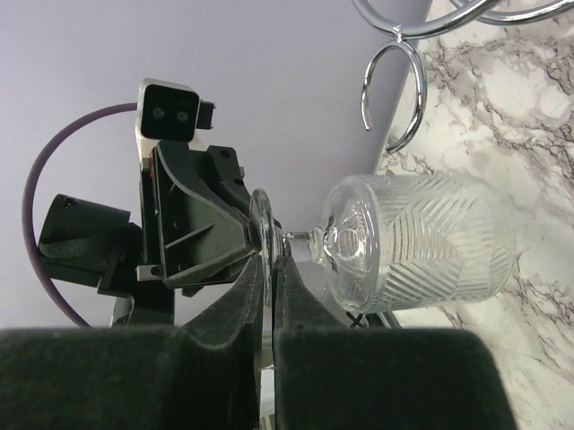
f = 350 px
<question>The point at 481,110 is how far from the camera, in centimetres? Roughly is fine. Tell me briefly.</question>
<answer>Along the camera's viewing axis, the point at 481,110 is 40 cm out.</answer>
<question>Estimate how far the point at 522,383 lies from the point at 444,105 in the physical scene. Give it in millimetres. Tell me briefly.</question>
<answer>Measured in 3D, the distance from the point at 444,105 to the point at 522,383 is 332 mm.</answer>
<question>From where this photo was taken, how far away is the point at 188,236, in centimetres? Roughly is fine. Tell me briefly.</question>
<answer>The z-distance from the camera to the point at 188,236 is 22 cm.</answer>
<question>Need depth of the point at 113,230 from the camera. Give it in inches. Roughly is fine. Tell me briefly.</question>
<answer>The point at 113,230 appears at a camera distance of 12 in.</answer>
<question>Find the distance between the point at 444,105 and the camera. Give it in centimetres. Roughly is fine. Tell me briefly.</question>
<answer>Relative to the camera, the point at 444,105 sits at a depth of 46 cm.</answer>
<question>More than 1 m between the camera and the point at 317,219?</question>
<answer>nope</answer>
